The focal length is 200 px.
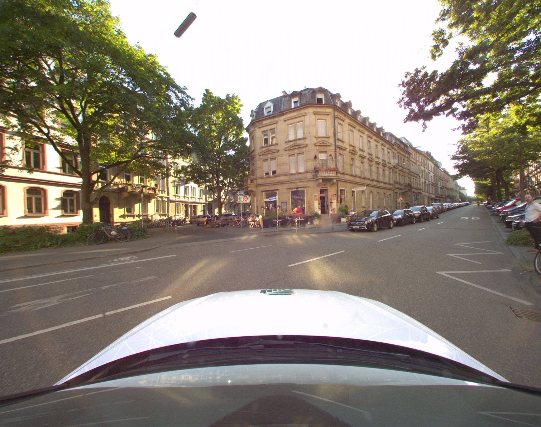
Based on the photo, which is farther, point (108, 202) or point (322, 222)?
point (108, 202)

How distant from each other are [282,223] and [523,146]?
1963 centimetres

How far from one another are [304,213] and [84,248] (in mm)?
17422

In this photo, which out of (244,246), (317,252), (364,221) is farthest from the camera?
(364,221)

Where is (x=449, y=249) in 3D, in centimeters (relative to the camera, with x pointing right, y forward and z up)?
(631, 731, -133)

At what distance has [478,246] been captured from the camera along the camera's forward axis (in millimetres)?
7690

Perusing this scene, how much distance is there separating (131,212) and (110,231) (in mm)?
16574

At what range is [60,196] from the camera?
18768mm

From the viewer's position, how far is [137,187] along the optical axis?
2701 centimetres

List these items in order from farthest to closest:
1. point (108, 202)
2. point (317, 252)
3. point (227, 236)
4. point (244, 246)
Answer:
point (108, 202), point (227, 236), point (244, 246), point (317, 252)

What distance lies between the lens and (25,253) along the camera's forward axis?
9339mm

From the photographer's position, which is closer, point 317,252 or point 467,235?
point 317,252

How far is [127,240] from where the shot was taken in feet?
38.3

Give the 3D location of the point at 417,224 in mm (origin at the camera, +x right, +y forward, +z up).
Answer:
(12217, 17301, -1047)

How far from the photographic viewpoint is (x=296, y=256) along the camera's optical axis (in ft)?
22.1

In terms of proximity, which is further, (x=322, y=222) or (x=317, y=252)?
(x=322, y=222)

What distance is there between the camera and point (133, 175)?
26515 mm

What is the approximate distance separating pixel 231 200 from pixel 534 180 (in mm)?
78710

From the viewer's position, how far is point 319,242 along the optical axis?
9.87 meters

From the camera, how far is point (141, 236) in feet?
43.1

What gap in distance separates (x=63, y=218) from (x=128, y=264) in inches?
751

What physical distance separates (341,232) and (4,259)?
16.6 metres

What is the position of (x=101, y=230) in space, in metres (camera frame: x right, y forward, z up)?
(-9.45, 11.10, -0.99)
